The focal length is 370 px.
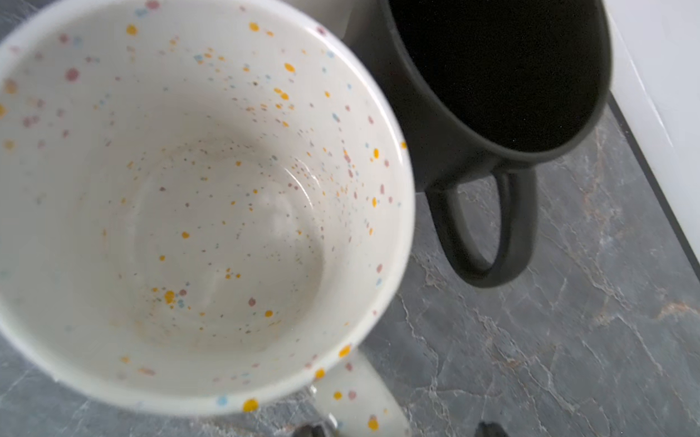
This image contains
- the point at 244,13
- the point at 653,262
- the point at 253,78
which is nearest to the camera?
the point at 244,13

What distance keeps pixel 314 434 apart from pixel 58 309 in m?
0.058

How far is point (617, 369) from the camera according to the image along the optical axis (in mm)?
226

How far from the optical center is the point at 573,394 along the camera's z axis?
0.698 ft

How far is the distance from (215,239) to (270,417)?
0.076 meters

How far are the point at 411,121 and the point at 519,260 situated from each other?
5.8 centimetres

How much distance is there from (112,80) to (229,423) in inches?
5.05

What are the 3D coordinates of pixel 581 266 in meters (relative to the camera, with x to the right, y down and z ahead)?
(0.155, 0.030, 0.230)

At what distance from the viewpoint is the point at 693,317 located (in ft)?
0.834

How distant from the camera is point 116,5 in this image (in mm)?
85

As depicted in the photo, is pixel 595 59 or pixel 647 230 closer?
pixel 595 59

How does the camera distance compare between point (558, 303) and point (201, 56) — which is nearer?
point (201, 56)

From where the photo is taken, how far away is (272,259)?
159 millimetres

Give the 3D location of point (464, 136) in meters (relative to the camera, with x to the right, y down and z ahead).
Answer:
(0.031, -0.021, 0.097)

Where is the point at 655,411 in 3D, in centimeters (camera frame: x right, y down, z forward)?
(21.3, 12.6, 23.0)

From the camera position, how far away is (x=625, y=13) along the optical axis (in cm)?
26.1

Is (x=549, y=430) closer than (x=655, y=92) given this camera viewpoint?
Yes

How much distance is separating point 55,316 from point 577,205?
0.265 metres

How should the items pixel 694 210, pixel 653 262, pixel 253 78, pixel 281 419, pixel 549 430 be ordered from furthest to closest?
pixel 694 210 → pixel 653 262 → pixel 549 430 → pixel 281 419 → pixel 253 78

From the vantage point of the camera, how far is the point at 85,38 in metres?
0.086

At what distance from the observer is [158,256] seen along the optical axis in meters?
0.149

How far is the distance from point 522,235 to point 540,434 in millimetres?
153

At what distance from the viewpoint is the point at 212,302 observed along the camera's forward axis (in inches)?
5.98
